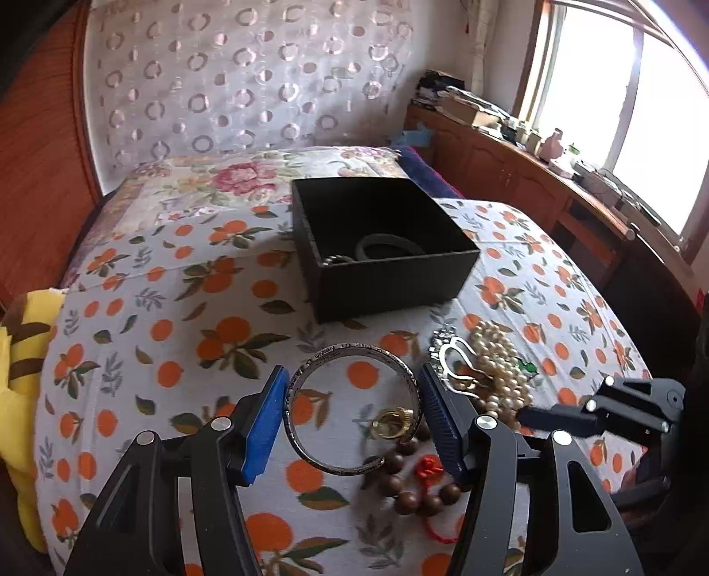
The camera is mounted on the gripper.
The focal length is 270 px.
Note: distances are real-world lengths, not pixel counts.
Q: Determine the distance from the spot at [221, 114] to the spot at [252, 117].
A: 22.7cm
Q: how far away is the spot at [287, 262] from the camera in this shot
A: 23.9cm
Q: how far is it the spot at [434, 402] to the spot at [368, 153]
A: 138.9cm
